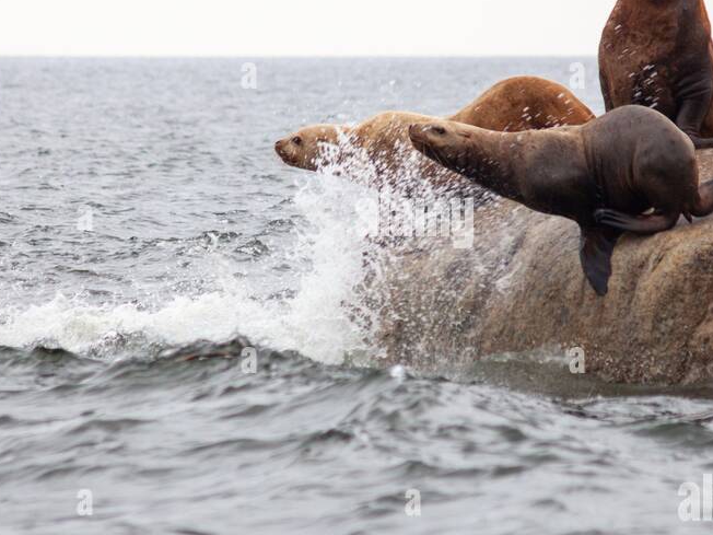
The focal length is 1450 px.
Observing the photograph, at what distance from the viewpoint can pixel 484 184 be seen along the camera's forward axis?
29.9 ft

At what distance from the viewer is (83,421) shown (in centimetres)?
833

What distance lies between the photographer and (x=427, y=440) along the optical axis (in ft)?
24.2

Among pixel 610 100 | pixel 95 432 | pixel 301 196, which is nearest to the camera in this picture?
pixel 95 432

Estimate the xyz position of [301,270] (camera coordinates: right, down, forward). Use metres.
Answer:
(-0.54, 0.03, 14.28)

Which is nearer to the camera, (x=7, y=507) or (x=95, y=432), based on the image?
(x=7, y=507)

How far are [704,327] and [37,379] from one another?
4.40 metres

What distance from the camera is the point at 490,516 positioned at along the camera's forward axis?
6.11 meters

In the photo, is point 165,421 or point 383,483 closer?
point 383,483

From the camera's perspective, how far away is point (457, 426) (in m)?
7.57

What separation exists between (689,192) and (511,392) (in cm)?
154

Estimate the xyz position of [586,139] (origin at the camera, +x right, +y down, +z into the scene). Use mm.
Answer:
(1355, -753, 8477)

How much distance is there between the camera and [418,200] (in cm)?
1088

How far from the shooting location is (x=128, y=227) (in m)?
19.5

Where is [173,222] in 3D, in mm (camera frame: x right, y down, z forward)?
(-2537, -622, 20213)

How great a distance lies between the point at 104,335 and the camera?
1069cm

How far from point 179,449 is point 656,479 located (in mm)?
2616

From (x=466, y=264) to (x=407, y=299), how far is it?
1.58ft

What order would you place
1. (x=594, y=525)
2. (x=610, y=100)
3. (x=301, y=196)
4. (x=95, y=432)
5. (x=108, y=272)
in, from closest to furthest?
(x=594, y=525) < (x=95, y=432) < (x=610, y=100) < (x=301, y=196) < (x=108, y=272)

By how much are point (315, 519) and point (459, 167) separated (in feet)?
11.2

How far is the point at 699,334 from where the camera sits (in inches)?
310

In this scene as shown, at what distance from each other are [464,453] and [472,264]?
2895 millimetres

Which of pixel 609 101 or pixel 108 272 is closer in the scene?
pixel 609 101
